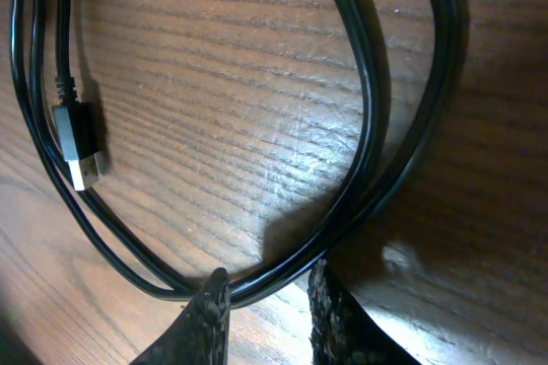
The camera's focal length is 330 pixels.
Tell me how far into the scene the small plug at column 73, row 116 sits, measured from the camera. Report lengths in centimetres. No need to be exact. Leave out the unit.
12
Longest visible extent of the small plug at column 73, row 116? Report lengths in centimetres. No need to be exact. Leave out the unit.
3
